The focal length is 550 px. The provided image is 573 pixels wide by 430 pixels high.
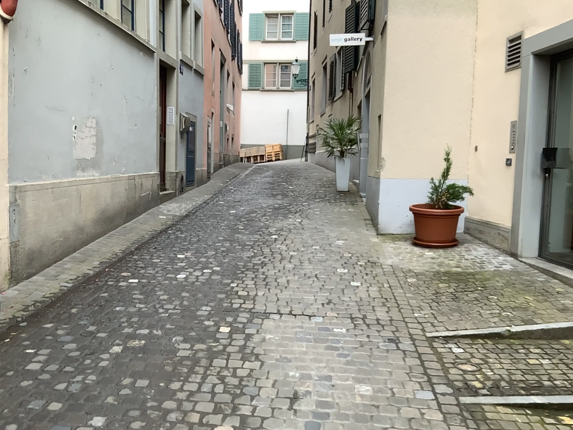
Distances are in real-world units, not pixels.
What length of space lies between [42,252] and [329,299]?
2.59m

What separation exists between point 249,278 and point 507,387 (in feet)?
8.03

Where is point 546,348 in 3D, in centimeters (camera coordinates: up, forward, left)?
(-89, 376, -174)

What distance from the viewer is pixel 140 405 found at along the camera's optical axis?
2.79 metres

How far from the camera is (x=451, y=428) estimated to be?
2721mm

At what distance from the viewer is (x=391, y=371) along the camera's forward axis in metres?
3.29

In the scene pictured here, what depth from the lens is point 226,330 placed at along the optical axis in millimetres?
3809

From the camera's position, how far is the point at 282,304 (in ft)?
14.3

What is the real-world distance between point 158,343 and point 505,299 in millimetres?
2921

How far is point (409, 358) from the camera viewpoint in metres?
3.49

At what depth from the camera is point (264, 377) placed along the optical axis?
3145 millimetres

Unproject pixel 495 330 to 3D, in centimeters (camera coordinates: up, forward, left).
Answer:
(-81, 395, -147)

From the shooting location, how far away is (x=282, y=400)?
2891 mm

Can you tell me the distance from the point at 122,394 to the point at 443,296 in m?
2.88

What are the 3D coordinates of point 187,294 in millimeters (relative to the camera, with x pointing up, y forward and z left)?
(-653, 4555, 822)

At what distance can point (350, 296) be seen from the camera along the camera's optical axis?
15.1 ft
